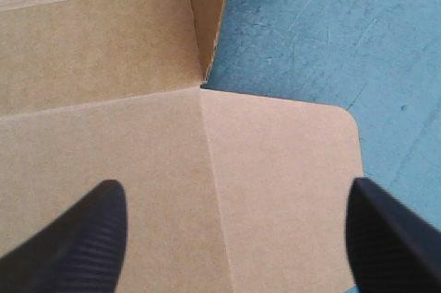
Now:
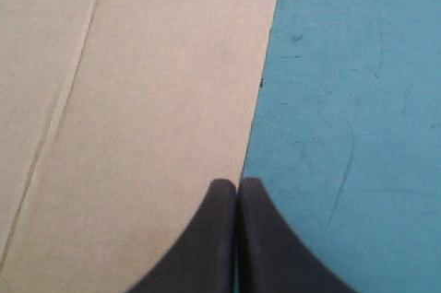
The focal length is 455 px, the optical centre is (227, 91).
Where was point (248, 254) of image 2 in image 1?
on the gripper
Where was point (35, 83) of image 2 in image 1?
[131, 280]
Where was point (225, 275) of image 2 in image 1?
on the gripper
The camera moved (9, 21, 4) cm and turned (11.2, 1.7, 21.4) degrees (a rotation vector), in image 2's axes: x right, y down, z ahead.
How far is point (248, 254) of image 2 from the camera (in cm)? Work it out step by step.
Match in image 1: it moves with the camera, so can't triangulate
Estimated depth ≈ 8.7 cm
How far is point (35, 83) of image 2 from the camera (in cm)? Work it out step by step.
Match in image 1: (131, 280)
Lens distortion: small
With the camera's turn undone = (131, 280) rotated by (-11.2, -1.7, -21.4) degrees = (208, 423)
Shift in y = 423 − 83 = 340 px
Pixels from centre = 423 − 91 = 332 px
Depth = (focal length × move down − pixels from centre × move ahead) / shift = (455 × 21 − 332 × 4) / 340 = (9555 − 1328) / 340 = 8227 / 340 = 24.2 cm
